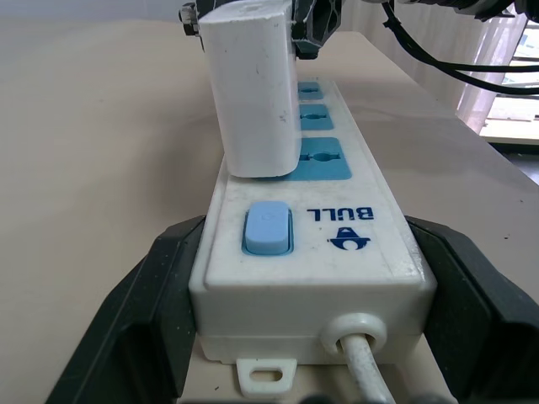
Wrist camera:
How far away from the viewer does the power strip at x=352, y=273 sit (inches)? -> 3.0in.
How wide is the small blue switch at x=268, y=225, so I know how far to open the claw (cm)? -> 1.2cm.
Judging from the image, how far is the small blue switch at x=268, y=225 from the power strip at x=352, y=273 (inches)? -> 0.9in.
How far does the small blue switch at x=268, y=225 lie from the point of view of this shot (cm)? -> 8.6cm.
